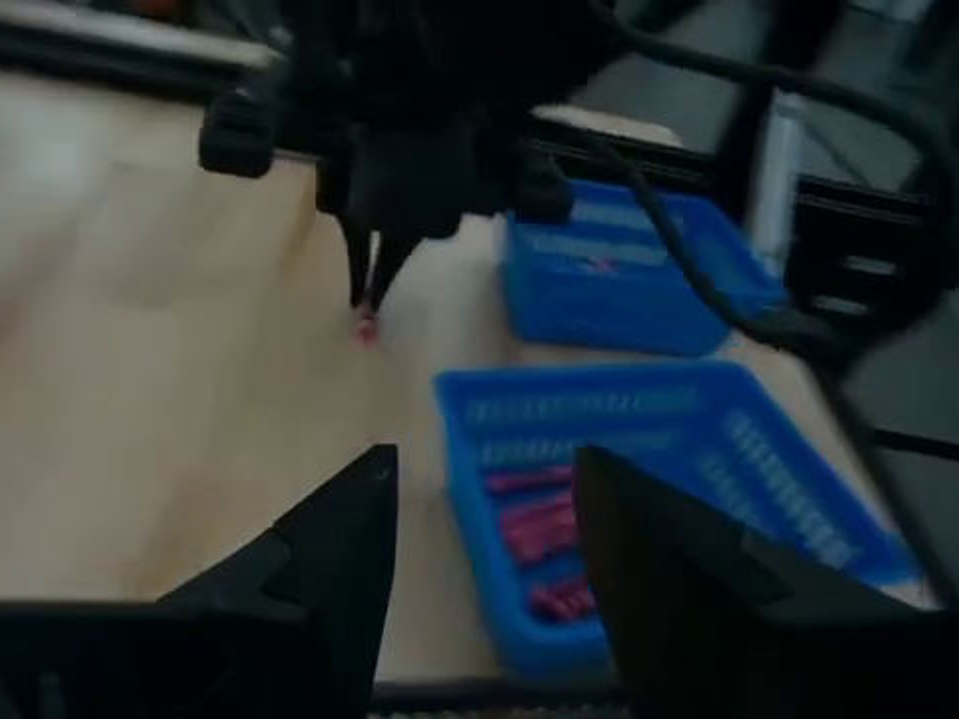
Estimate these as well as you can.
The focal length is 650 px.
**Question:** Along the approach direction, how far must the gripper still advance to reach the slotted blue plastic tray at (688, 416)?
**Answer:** Approx. 19.0 cm.

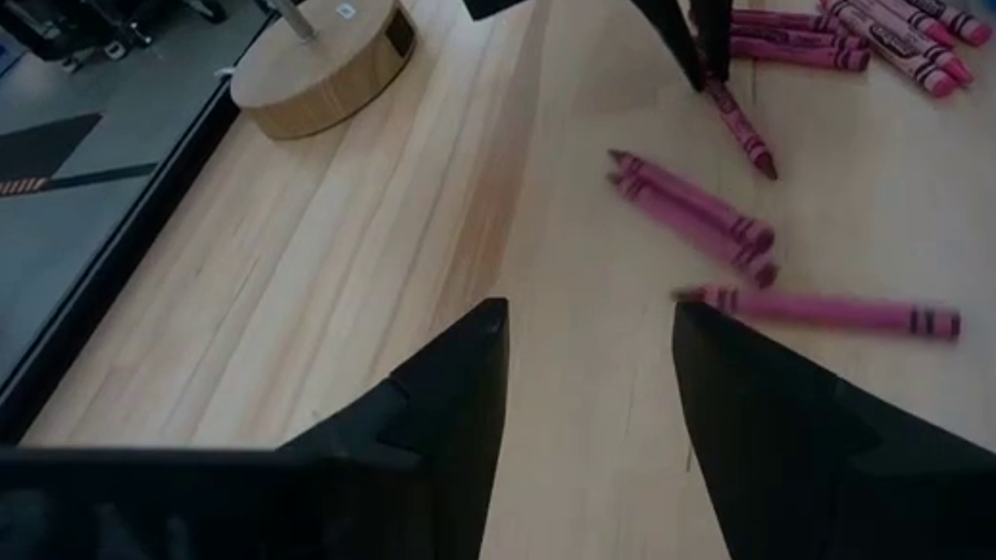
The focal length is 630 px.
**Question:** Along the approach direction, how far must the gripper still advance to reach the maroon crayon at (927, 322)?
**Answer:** Approx. 8.0 cm.

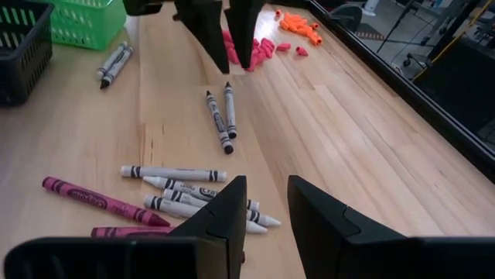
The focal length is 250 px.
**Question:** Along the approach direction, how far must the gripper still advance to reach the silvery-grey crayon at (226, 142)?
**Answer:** Approx. 12.3 cm.

